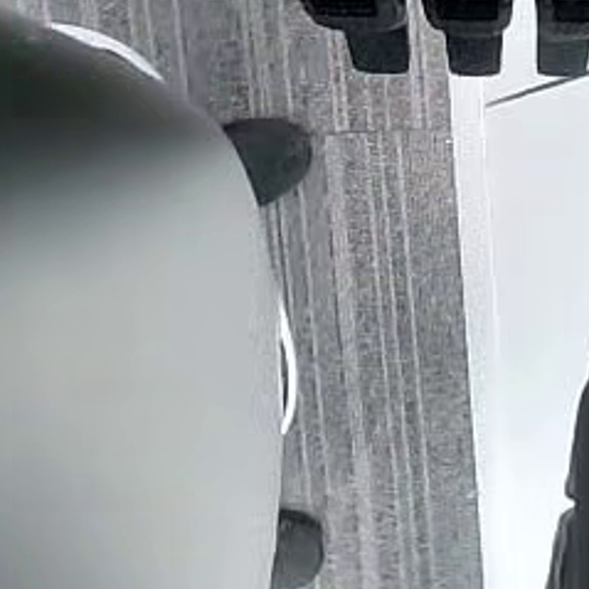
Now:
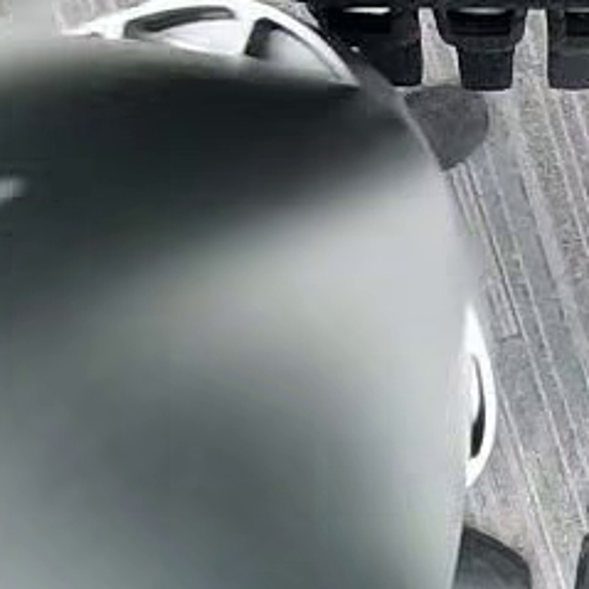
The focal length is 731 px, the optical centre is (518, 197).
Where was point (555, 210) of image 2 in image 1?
[360, 275]
